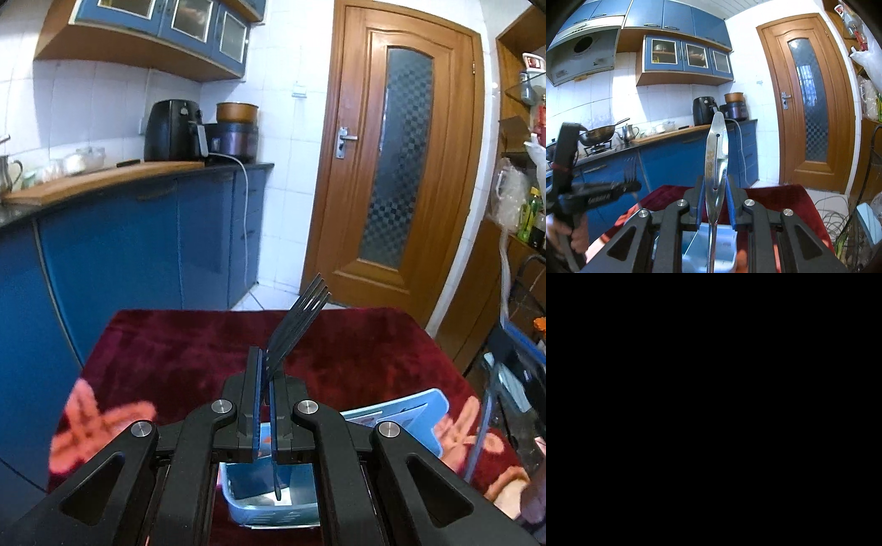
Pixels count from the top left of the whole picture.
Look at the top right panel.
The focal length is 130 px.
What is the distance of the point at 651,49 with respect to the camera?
2.471ft

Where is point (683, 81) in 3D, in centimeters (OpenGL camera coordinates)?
(-33.8, 70.1, -127.0)

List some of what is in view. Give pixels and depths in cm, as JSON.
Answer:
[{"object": "light blue tray", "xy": [726, 244], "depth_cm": 16.3}, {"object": "shiny steel slotted utensil", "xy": [717, 151], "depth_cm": 12.6}]

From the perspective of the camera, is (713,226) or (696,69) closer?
(713,226)

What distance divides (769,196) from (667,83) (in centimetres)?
132.0

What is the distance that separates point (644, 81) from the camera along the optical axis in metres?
0.943

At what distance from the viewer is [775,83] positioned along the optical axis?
112.7 cm

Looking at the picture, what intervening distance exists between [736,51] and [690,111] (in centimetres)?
99.1

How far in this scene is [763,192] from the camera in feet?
1.266

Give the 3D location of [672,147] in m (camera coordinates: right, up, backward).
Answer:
(-0.264, -0.012, -0.776)

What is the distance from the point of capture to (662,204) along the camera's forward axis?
0.391 metres

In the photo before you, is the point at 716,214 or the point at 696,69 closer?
the point at 716,214

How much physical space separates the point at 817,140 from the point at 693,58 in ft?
4.818

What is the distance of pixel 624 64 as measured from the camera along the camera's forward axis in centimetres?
84.9

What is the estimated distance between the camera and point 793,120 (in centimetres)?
110.7

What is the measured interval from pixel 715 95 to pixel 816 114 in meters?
1.286

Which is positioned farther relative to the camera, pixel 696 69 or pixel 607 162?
pixel 696 69

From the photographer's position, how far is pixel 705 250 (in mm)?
156
